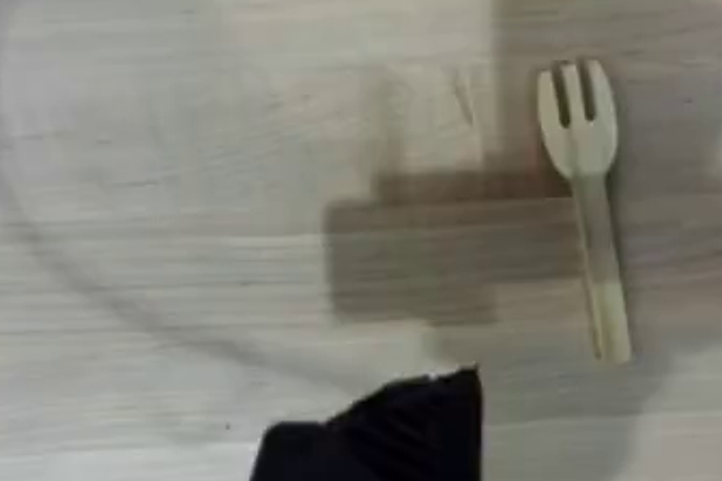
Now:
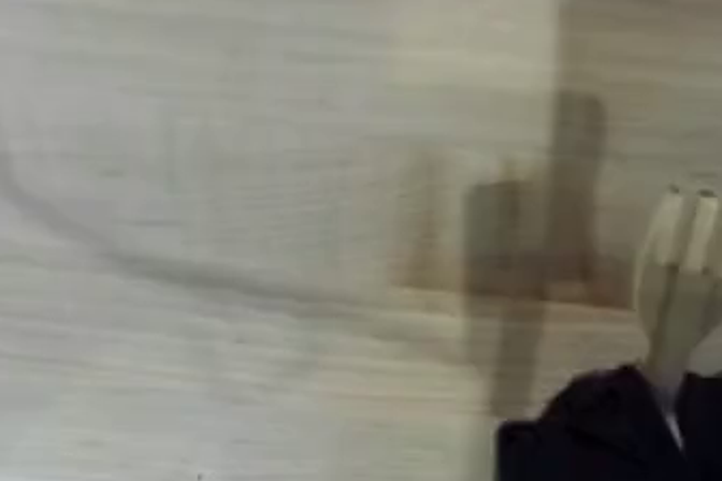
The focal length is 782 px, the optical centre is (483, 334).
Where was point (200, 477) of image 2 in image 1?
[228, 428]
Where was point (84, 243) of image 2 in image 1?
[89, 213]
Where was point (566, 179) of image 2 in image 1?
[508, 77]
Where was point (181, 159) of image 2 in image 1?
[161, 118]
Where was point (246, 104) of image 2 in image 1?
[209, 55]
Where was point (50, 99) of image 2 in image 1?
[39, 81]
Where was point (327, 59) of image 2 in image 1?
[273, 0]
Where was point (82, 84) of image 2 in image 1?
[64, 62]
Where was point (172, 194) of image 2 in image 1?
[159, 152]
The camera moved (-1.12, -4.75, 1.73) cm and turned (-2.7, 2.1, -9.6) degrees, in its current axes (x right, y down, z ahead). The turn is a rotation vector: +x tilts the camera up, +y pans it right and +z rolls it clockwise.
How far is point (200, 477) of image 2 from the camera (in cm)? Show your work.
Same point in image 1: (228, 428)
Lens distortion: small
Corrected for the turn = (228, 428) rotated by (2.7, -2.1, 9.6) degrees = (188, 345)
Parallax in y = 345 − 477 = -132 px
Pixels from centre = 345 − 334 = 11 px
Depth = (focal length × move down − pixels from centre × move ahead) / parallax = (782 × (-4.75) − 11 × 1.73) / (-132) = (-3714.5 − 19.03) / (-132) = -3733.53 / (-132) = 28.3 cm
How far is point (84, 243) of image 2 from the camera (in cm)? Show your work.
Same point in image 1: (89, 213)
Lens distortion: small
Corrected for the turn = (89, 213) rotated by (2.7, -2.1, 9.6) degrees = (78, 104)
Parallax in y = 104 − 243 = -139 px
Pixels from centre = 104 − 334 = -230 px
Depth = (focal length × move down − pixels from centre × move ahead) / parallax = (782 × (-4.75) − (-230) × 1.73) / (-139) = (-3714.5 − (-397.9)) / (-139) = -3316.6 / (-139) = 23.9 cm
